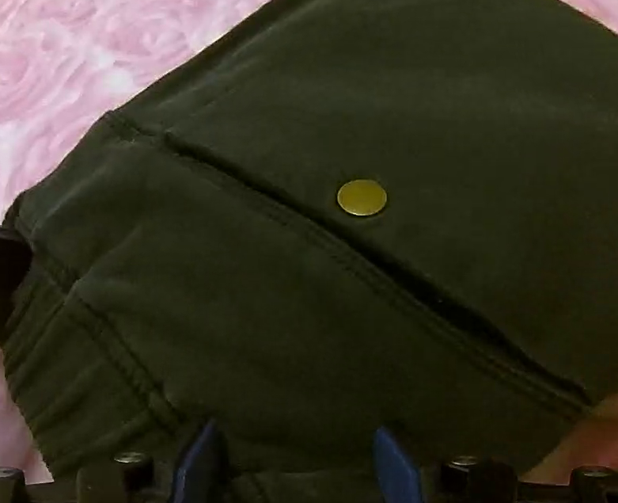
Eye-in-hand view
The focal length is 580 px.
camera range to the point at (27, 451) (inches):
8.0
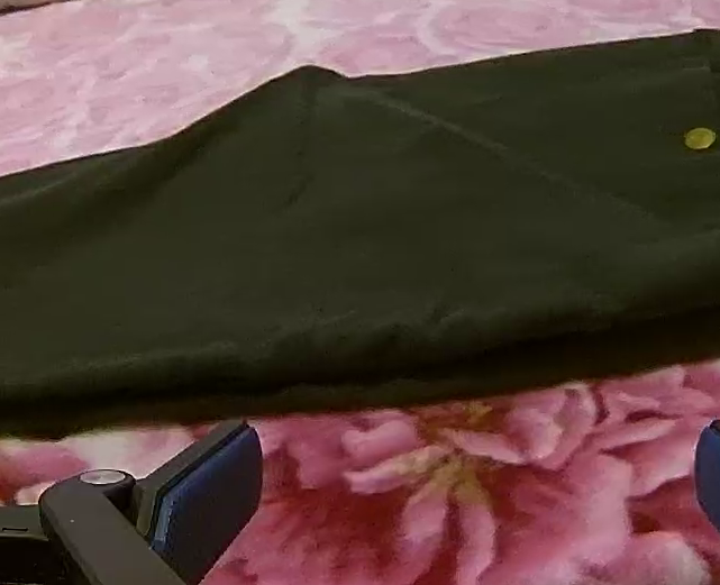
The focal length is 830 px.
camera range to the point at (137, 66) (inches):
26.4
